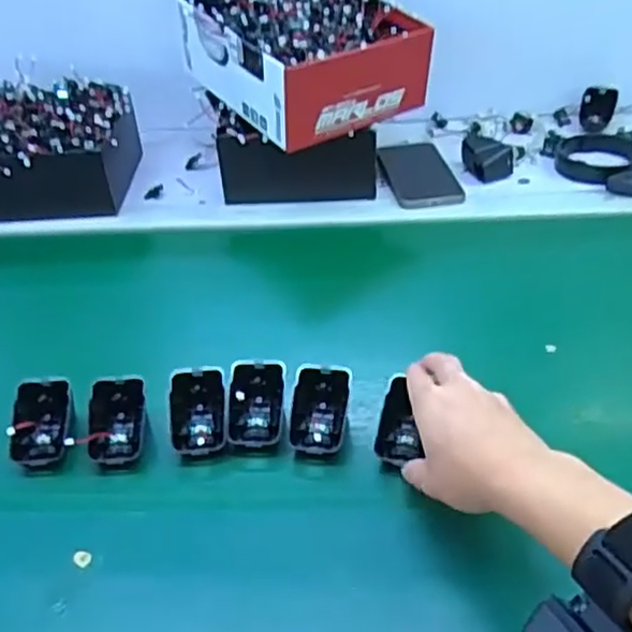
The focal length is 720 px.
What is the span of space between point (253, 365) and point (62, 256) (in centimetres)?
45.6

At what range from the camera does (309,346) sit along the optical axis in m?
0.992

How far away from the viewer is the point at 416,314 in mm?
983

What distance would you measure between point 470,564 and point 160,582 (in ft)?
0.667

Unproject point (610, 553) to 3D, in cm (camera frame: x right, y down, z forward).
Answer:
(13.6, 10.9, 32.9)

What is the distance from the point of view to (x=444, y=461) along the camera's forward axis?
17.03 inches

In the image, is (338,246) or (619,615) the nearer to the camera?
(619,615)

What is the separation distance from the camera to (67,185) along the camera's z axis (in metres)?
0.806

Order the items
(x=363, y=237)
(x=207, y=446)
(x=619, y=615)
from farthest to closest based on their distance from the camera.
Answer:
(x=363, y=237)
(x=207, y=446)
(x=619, y=615)

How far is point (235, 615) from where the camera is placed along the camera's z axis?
0.446 metres

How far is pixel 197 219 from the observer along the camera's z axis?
33.86 inches

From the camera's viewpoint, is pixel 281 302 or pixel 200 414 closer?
pixel 200 414

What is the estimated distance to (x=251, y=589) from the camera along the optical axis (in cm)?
46.1

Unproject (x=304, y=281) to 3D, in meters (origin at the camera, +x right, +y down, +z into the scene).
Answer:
(-0.016, -0.045, 0.954)

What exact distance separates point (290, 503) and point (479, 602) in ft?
0.509

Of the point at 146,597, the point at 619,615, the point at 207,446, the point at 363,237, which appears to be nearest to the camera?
the point at 619,615

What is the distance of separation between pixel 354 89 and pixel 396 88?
0.054 meters

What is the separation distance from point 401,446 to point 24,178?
0.516 meters

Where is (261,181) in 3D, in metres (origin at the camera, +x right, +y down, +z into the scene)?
(-0.062, -0.151, 0.824)

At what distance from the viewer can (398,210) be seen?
835 mm

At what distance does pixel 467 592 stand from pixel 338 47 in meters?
0.556

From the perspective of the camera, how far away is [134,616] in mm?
446

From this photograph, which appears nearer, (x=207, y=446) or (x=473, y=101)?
(x=207, y=446)
